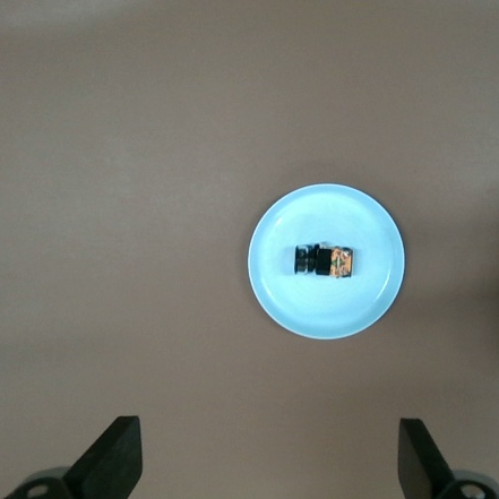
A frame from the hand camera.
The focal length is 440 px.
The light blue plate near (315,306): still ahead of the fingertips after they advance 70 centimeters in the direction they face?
No

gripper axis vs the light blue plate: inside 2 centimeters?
No

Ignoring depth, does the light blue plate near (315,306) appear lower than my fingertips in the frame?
No

